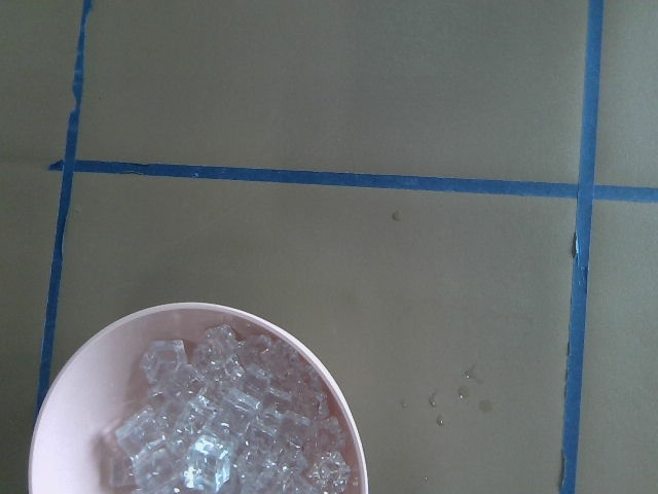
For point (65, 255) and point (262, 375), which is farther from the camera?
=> point (65, 255)
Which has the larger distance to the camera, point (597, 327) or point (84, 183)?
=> point (84, 183)
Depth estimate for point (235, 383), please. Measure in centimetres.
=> 32.2 cm
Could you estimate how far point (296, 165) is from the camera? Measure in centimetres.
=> 36.8 cm
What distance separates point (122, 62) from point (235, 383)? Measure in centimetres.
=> 27.9 cm
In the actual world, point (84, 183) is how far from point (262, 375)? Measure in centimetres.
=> 22.2 cm
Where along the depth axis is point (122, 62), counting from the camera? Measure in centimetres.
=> 39.5 cm
